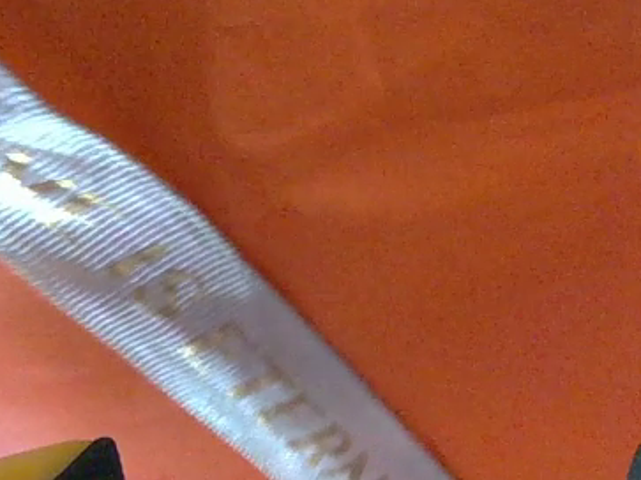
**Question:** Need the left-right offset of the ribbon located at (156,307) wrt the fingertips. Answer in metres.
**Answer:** Close to 0.031 metres left.

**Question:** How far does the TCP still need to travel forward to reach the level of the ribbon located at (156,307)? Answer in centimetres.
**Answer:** Still 0.9 centimetres.

